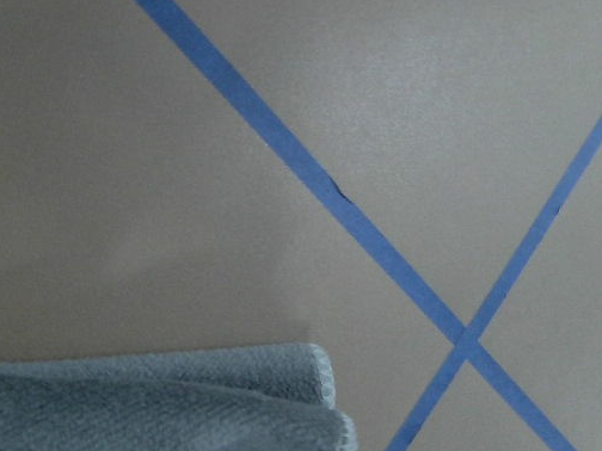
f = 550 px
Q1. Tell me how far it is between the point at (321, 196) and the point at (429, 16). Answer in millimeters. Reply in plain English.
A1. A string stretched from the point at (321, 196) to the point at (429, 16) would measure 91mm.

Q2. Taking 500mm as the threshold, is the point at (398, 411) beyond it from the camera? Return a boolean.
A2. false

Q3. Which is the more distant of the point at (115, 26) and the point at (321, 196)? Reply in plain English.
A3. Of the two, the point at (115, 26) and the point at (321, 196), the farther is the point at (321, 196).

Q4. Depth to the point at (327, 186), please. Answer in millimeters. Reply in plain English.
A4. The point at (327, 186) sits 218mm from the camera.

Q5. Depth check: is the point at (183, 91) in front of the point at (429, 16) from the camera's point of view? Return a boolean.
A5. true

